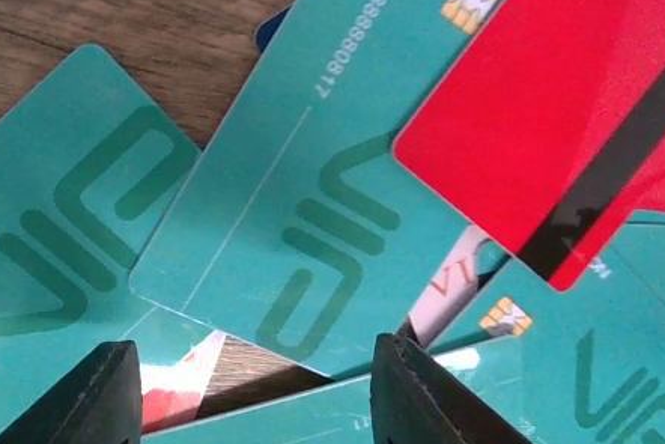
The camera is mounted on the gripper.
Which way, left or right, would the teal credit card located at 297,215 travel in the picture if someone kicked it straight away from the red card located at 581,113? Return JSON.
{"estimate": "left"}
In a Ken Burns effect going from the red card located at 581,113 to the teal credit card located at 297,215, does the view drift left or right? Return JSON.
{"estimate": "left"}
If this photo were flipped upside down, would the red card located at 581,113 appear above the teal credit card located at 297,215? Return JSON.
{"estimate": "no"}
